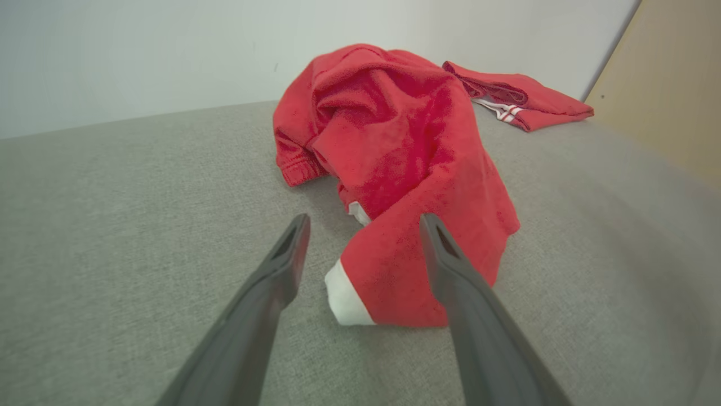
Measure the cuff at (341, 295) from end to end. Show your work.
Actual size ≈ 2.9 cm
Endpoints: (328, 272), (358, 325)
Size in pixels = √((358 - 328)² + (325 - 272)²) = 61 px
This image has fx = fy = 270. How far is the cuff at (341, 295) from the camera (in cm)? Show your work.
Depth = focal length × actual size / size in pixels = 270 × 2.9 / 61 = 12.8 cm
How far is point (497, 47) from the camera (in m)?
0.73
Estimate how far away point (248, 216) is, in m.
0.19
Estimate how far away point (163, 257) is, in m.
0.16
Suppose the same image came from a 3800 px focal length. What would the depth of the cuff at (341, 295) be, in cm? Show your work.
Depth = focal length × actual size / size in pixels = 3800 × 2.9 / 61 = 180.7 cm
